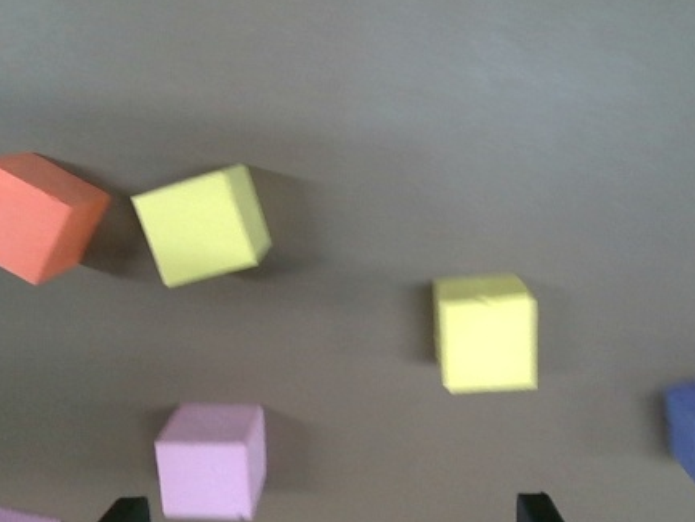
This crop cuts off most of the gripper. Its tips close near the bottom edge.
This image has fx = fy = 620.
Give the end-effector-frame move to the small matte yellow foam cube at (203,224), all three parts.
0.093 m left, 0.066 m up, 0.226 m forward
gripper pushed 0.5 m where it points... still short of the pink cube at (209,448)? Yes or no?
No
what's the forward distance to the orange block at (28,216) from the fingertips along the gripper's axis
~0.235 m
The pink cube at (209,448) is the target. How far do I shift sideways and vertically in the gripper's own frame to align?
0.101 m left, 0.089 m down
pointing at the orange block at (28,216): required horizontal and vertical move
0.206 m left, 0.071 m up
